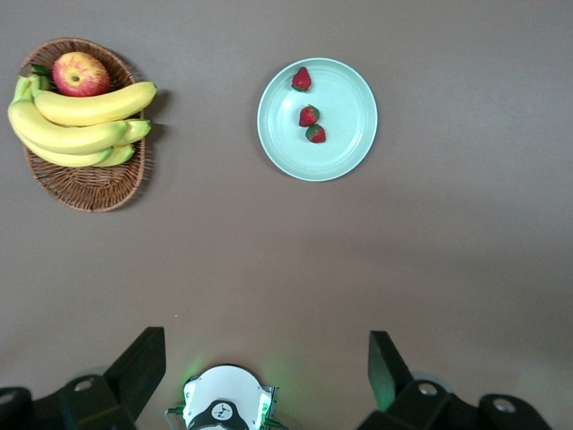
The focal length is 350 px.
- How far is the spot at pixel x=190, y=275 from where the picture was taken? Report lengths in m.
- Maybe 0.682m.
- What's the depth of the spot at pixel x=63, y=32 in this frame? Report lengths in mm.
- It's about 562mm away.
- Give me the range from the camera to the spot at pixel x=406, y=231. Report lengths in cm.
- About 65.2cm from the camera.
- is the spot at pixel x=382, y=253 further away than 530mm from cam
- Yep
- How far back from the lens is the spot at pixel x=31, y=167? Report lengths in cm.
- It's 58.9cm away.
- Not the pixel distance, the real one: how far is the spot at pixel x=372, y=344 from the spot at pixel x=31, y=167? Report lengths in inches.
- About 26.3in apart.
